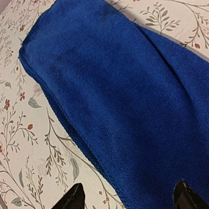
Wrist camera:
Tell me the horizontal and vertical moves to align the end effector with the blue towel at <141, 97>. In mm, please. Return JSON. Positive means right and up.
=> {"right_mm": 11, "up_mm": 32}
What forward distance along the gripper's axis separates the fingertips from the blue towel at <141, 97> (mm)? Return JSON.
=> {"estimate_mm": 75}
